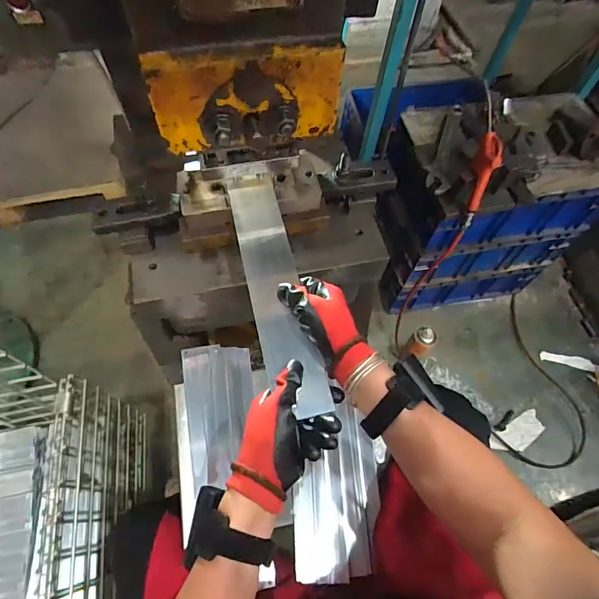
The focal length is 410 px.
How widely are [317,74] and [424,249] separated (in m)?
0.762

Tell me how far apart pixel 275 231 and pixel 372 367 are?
22.5cm

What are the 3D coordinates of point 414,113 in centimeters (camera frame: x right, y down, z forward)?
(29.1, -47.1, 104.1)

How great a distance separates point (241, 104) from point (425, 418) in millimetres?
339

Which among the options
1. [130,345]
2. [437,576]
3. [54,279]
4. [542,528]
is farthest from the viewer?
[54,279]

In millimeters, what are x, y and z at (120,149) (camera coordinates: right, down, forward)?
(-356, -298, 816)

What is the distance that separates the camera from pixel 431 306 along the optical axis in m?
1.355

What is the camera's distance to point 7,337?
1.202 metres

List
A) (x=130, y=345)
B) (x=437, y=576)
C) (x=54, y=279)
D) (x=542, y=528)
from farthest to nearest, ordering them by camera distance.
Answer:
1. (x=54, y=279)
2. (x=130, y=345)
3. (x=437, y=576)
4. (x=542, y=528)

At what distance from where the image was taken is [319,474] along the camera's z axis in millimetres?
580

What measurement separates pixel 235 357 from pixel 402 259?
0.663 meters

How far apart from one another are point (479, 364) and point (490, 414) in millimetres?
171

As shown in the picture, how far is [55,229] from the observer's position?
1383 mm

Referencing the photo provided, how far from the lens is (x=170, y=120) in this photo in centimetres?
37.2

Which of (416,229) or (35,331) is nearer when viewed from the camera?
(416,229)

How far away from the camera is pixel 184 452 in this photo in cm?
59.9

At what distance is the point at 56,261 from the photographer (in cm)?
134.6

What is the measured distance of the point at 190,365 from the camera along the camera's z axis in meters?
0.658

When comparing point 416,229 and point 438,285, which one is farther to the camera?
point 438,285

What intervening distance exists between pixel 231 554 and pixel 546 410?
1.206 m

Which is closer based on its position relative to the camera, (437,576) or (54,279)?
(437,576)

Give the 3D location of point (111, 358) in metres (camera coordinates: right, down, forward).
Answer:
(-0.540, 0.169, 1.179)

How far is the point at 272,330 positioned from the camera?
0.470 metres
